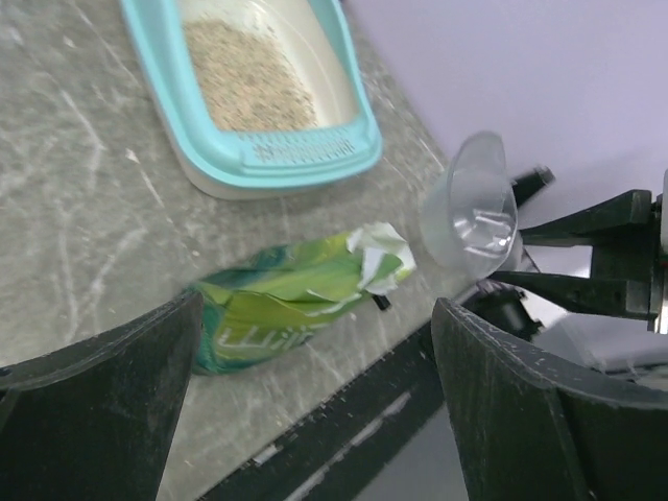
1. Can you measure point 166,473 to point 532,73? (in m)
0.840 m.
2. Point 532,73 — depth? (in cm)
73.8 cm.
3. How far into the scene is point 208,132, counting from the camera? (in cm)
48.5 cm.
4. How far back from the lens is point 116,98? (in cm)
57.4 cm.
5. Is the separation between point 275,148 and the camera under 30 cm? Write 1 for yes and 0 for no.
0
